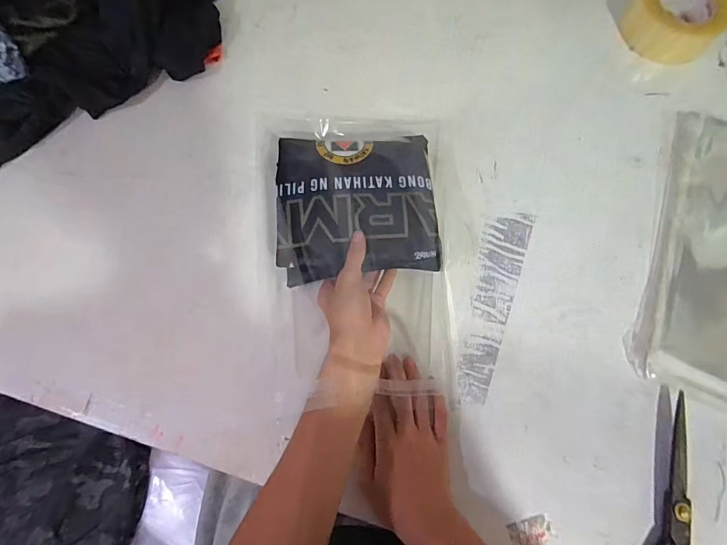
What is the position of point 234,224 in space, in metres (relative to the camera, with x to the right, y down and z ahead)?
(-0.164, -0.062, 0.478)

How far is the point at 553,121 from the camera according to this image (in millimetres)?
541

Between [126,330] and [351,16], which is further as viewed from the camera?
[351,16]

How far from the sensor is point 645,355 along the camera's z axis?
0.44 m

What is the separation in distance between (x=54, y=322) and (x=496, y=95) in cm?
64.0

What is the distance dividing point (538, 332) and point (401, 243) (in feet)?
0.65

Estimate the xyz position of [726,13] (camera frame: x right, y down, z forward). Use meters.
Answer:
(0.517, -0.370, 0.534)

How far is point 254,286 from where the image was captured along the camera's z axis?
0.46 metres

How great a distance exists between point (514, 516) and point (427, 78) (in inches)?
21.91

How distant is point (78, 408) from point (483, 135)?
0.59m

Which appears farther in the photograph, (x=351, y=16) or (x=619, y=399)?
(x=351, y=16)

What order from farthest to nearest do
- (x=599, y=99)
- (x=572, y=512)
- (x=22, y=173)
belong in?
(x=599, y=99)
(x=22, y=173)
(x=572, y=512)

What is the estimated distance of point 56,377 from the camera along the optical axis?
1.368 feet

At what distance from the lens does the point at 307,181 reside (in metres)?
0.44

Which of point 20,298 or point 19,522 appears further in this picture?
point 19,522

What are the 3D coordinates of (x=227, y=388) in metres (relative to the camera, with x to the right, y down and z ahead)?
(-0.152, 0.129, 0.424)

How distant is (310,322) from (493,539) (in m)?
0.29

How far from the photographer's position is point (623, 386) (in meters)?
0.44

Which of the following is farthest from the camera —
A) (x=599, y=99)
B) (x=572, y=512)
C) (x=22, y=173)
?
(x=599, y=99)

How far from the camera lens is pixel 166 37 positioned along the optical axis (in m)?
0.49

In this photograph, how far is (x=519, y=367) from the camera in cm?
44.2

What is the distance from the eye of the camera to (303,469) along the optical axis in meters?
0.31

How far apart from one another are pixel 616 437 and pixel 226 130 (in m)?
0.60
